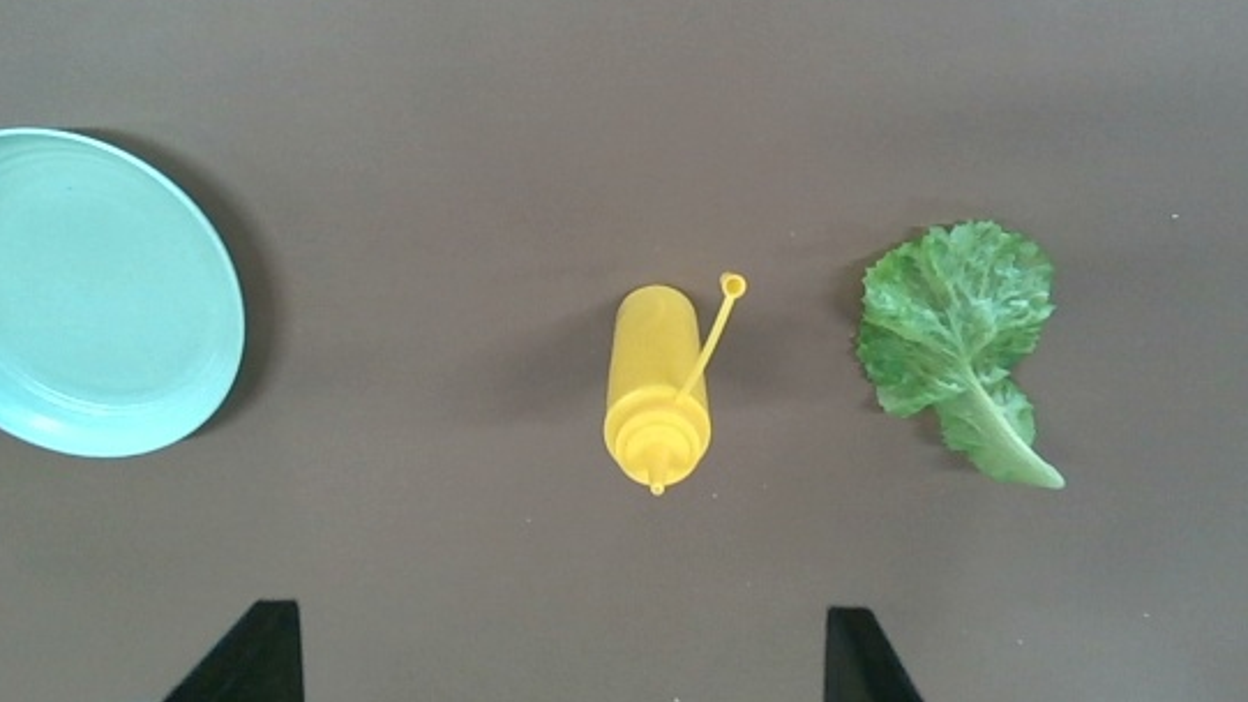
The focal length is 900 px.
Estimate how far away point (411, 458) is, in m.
0.56
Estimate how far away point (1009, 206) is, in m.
0.50
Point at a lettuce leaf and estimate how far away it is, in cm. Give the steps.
Pixel: (960, 308)
Endpoints: (864, 363), (1025, 354)
Size in pixels = √((1025 − 864)² + (363 − 354)²) = 161 px
Actual size ≈ 9.3 cm
Distance = focal length × actual size / size in pixels = 900 × 9.3 / 161 = 52.0 cm
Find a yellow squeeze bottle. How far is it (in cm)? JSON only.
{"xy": [658, 423], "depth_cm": 38.3}
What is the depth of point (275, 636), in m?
0.14
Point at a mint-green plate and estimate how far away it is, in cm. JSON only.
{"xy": [63, 287], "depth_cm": 51.9}
